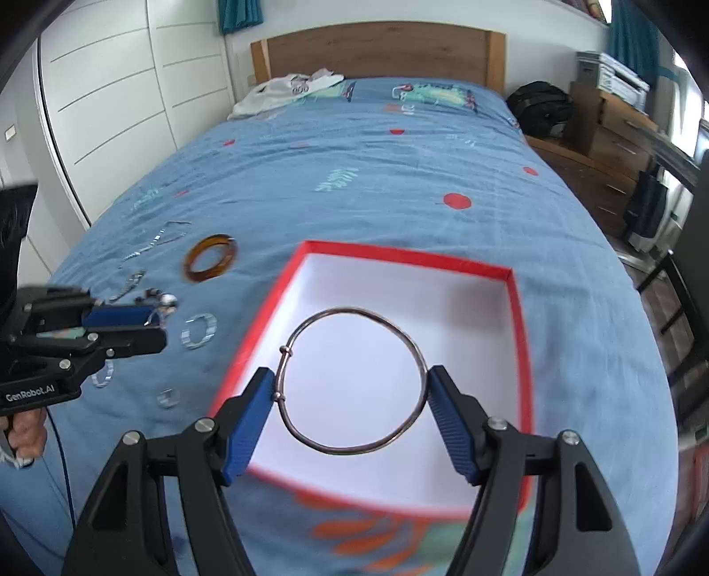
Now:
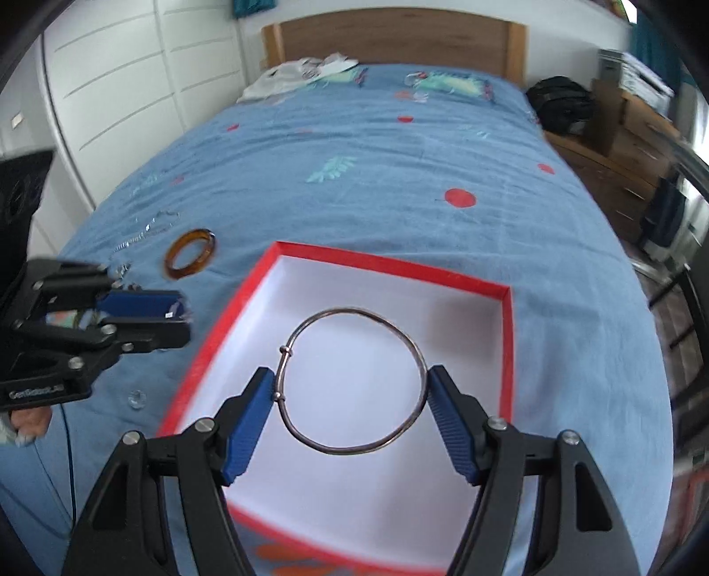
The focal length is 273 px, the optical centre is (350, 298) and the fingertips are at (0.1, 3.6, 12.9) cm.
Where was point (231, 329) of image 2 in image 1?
[270, 321]
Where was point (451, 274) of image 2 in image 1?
[461, 262]
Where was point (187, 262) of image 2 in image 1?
[208, 265]
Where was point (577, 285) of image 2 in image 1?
[567, 268]
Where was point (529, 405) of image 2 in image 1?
[540, 367]
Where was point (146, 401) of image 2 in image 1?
[180, 398]
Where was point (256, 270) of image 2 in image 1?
[288, 267]
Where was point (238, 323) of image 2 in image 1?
[275, 315]
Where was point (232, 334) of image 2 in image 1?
[270, 326]
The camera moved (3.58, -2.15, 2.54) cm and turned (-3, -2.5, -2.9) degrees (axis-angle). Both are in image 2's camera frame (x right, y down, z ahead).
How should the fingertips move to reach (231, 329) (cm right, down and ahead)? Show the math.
Match in image 1: (270, 321)
Lens distortion: too large to triangulate
Depth by eye ≈ 19.8 cm
Right of the camera ≈ -9.2 cm
Down from the camera ≈ 2.4 cm
From the fingertips = (right, down, depth) − fingertips = (-9.2, 2.4, 19.8) − (0.1, 3.6, 12.9) = (-9.3, -1.2, 6.9) cm
Would closing now pinch that exact spot? no
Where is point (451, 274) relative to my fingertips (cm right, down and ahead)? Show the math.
Match in image 1: (461, 262)
Lens distortion: too large to triangulate
Depth by eye ≈ 19.9 cm
Right of the camera ≈ 7.8 cm
Down from the camera ≈ -1.8 cm
From the fingertips = (right, down, depth) − fingertips = (7.8, -1.8, 19.9) − (0.1, 3.6, 12.9) = (7.7, -5.4, 7.0) cm
Would closing now pinch that exact spot? no
